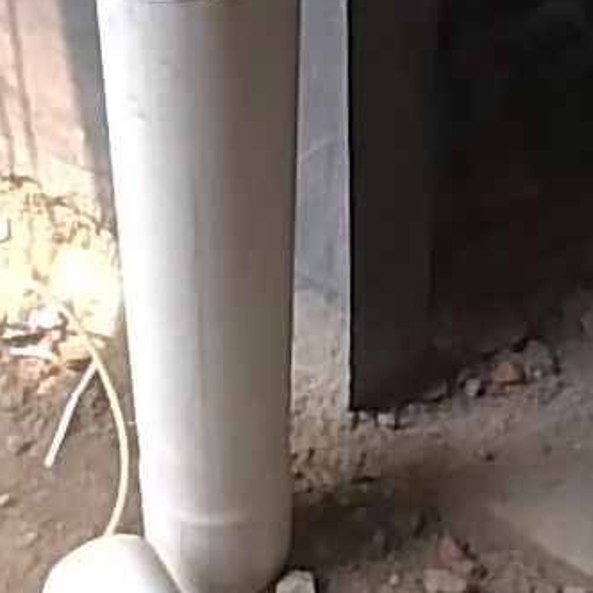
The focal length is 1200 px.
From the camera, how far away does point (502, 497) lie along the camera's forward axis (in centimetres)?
124.0

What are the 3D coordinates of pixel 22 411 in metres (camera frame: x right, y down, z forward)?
(-0.325, 0.136, 1.413)

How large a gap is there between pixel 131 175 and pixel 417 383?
1.843 feet

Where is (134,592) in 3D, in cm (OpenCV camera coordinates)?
(-13.7, 24.9, 102.1)

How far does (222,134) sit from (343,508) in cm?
57.9

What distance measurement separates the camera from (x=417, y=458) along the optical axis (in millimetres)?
1284

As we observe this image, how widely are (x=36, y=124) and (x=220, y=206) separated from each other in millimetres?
655

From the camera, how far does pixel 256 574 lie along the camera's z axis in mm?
1182

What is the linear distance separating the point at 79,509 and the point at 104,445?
93mm

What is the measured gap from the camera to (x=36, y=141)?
4.759 ft

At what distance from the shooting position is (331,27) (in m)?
1.048

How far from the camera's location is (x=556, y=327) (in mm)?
1427

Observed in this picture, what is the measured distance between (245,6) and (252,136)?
0.330ft

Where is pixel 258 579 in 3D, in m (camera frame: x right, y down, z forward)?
(-0.039, 0.275, 1.187)

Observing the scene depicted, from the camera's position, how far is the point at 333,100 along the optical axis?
3.569 ft

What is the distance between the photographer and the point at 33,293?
152.8 centimetres

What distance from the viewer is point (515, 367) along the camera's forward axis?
1.362 meters

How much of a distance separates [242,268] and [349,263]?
28.4cm
